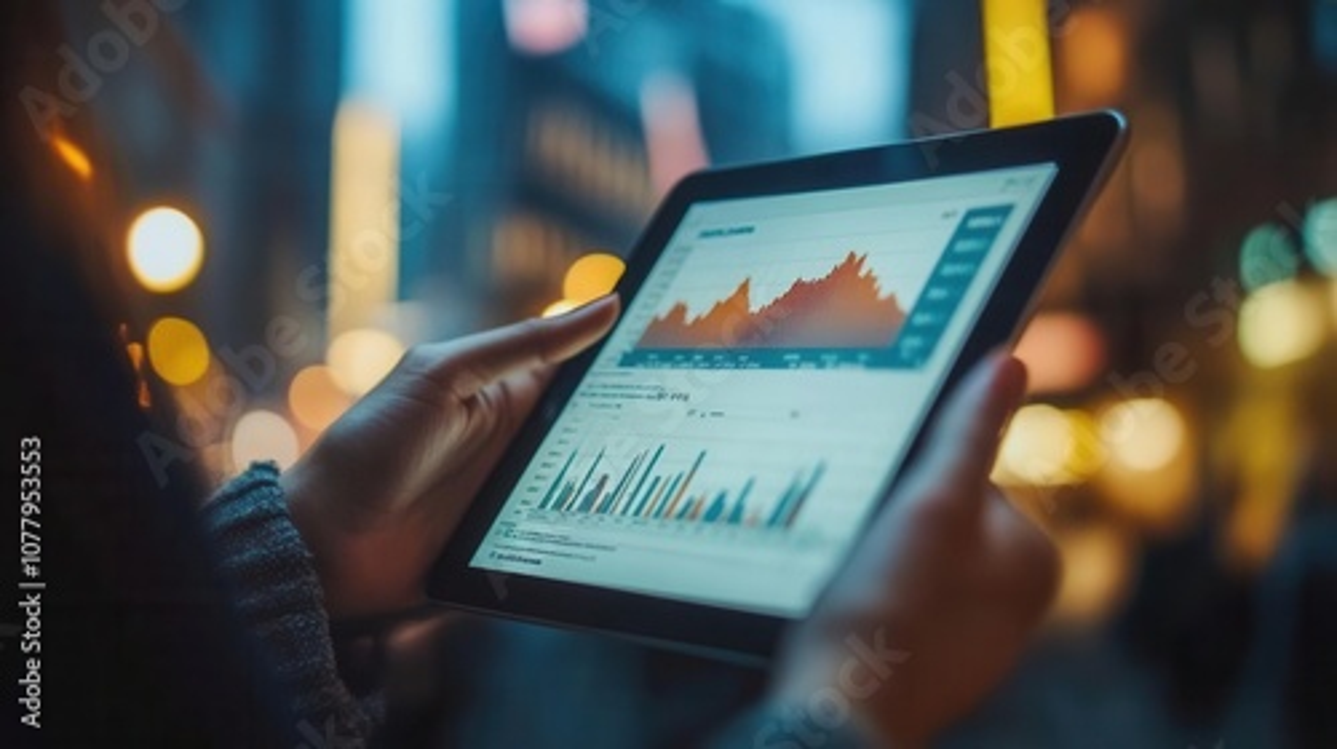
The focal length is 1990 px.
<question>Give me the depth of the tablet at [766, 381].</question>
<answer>I'd say 26.7 inches.</answer>
